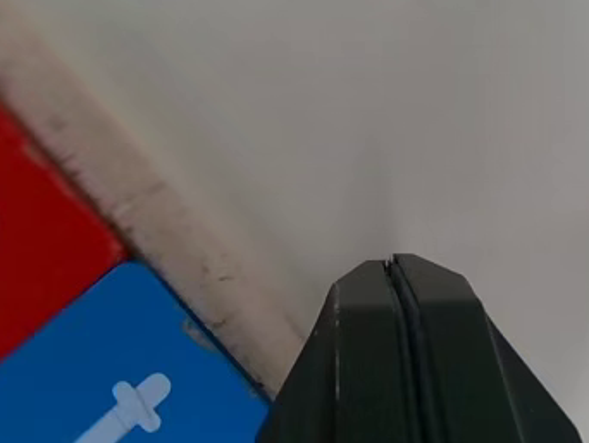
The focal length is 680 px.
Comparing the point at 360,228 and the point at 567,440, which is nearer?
the point at 567,440

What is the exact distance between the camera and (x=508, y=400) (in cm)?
6.3

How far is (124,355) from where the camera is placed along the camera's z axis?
95mm

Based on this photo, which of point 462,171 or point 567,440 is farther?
point 462,171

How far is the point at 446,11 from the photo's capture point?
116mm

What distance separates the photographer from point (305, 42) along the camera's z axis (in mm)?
115

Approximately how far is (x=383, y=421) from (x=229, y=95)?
0.066 meters

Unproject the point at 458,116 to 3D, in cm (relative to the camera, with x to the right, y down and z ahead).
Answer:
(2.8, -1.8, 11.4)

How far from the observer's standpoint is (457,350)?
0.068 meters

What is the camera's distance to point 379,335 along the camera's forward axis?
0.072 m

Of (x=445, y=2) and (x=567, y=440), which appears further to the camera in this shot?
(x=445, y=2)

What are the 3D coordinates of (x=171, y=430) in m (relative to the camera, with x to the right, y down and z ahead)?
(-0.016, 0.028, 0.093)

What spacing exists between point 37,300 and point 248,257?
31 mm

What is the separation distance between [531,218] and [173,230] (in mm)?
58

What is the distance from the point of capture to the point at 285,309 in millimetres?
106

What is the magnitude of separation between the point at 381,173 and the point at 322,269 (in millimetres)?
19

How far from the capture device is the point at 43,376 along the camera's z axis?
3.73 inches

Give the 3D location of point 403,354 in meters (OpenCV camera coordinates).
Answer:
(0.012, 0.014, 0.071)

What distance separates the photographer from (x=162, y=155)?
0.361 feet
